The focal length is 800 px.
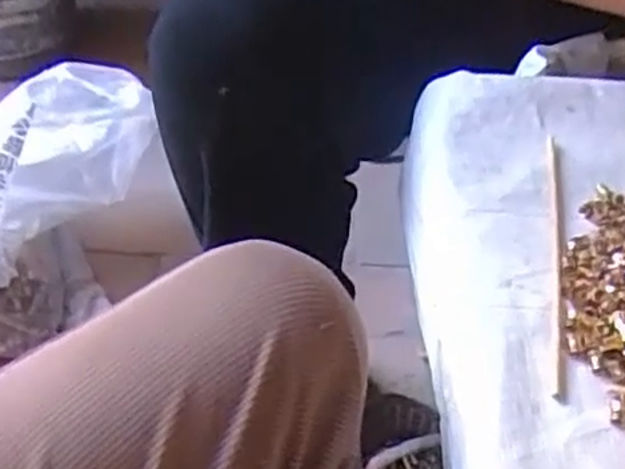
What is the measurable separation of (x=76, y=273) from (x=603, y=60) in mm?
648

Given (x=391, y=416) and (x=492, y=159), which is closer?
(x=492, y=159)

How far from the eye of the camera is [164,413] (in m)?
0.366

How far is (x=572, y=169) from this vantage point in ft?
1.816

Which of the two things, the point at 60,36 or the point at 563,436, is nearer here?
the point at 563,436

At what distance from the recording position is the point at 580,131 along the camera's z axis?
58.7 centimetres

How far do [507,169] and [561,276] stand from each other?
0.317 feet

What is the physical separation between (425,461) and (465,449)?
17.12 inches

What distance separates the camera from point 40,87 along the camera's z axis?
0.852 metres

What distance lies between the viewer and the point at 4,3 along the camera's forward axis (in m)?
1.145

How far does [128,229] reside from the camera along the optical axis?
1.050 meters

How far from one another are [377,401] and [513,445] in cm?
43.5

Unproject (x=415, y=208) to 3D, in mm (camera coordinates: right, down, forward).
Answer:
(71, -18, 545)

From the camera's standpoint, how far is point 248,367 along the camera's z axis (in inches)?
14.27

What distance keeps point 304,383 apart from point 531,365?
13.2 cm

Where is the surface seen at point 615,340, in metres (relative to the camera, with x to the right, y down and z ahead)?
(0.170, 0.060, 0.440)

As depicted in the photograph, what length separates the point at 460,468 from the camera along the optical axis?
399 millimetres

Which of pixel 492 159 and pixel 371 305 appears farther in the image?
pixel 371 305

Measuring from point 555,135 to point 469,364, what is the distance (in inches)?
8.69

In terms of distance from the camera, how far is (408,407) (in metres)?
0.811

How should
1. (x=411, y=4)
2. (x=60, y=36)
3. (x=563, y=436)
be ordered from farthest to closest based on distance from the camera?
(x=60, y=36) → (x=411, y=4) → (x=563, y=436)

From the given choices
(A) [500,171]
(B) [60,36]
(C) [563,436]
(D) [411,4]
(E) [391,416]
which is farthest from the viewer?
(B) [60,36]

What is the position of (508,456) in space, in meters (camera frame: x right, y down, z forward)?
(0.097, 0.110, 0.390)
